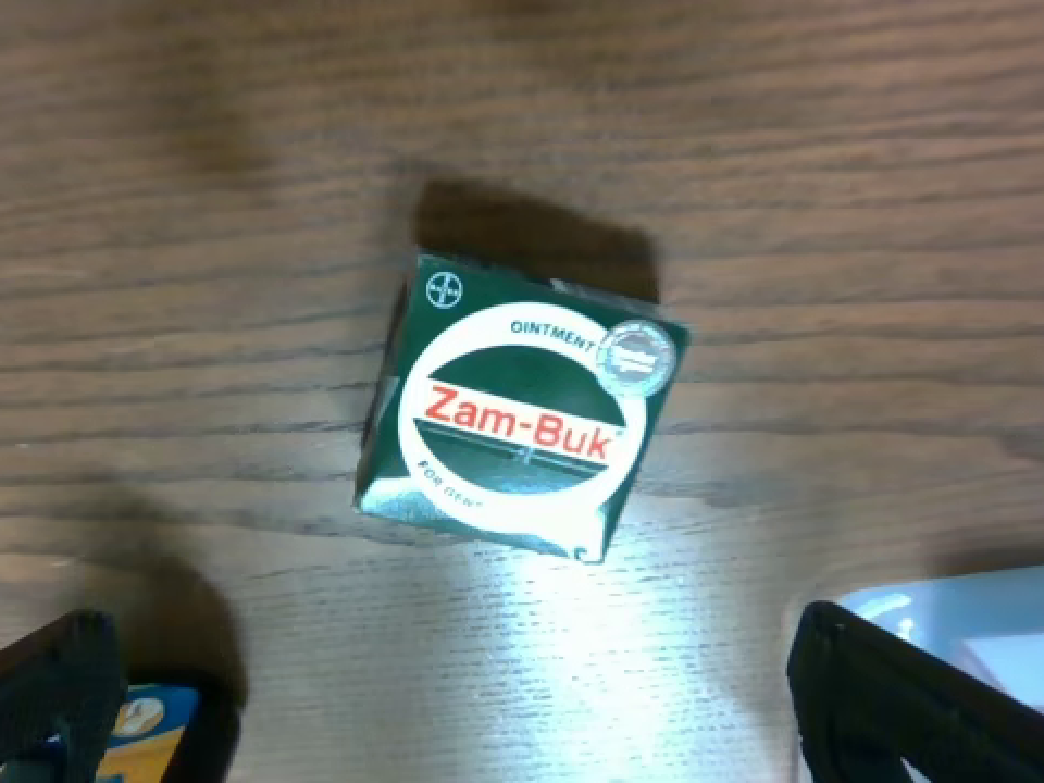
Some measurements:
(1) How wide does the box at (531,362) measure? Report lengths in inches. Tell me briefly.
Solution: To grasp the box at (531,362), the gripper must open about 2.4 in.
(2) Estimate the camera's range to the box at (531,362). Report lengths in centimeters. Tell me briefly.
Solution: The distance between the lens and the box at (531,362) is 15.3 cm.
